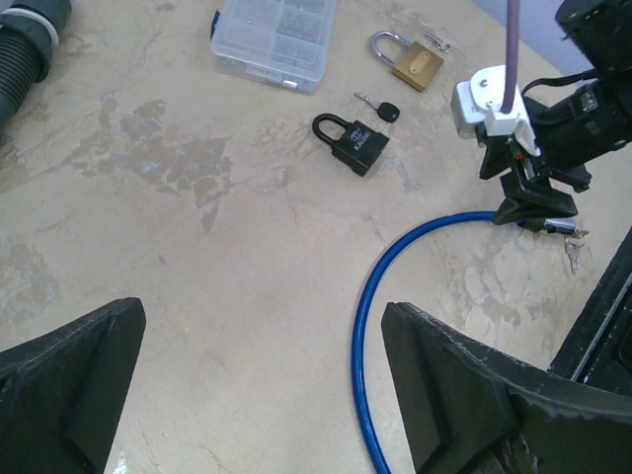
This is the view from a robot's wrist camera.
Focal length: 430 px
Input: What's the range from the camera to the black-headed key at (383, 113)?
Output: From the lens, the black-headed key at (383, 113) is about 0.554 m away.
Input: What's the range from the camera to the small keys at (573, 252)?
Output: From the lens, the small keys at (573, 252) is about 0.553 m away.
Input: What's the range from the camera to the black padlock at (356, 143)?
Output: From the lens, the black padlock at (356, 143) is about 0.498 m away.
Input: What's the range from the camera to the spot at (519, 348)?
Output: From the lens, the spot at (519, 348) is about 0.483 m away.
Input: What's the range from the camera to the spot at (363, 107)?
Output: From the lens, the spot at (363, 107) is about 0.556 m away.
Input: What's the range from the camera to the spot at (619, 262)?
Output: From the lens, the spot at (619, 262) is about 0.566 m away.
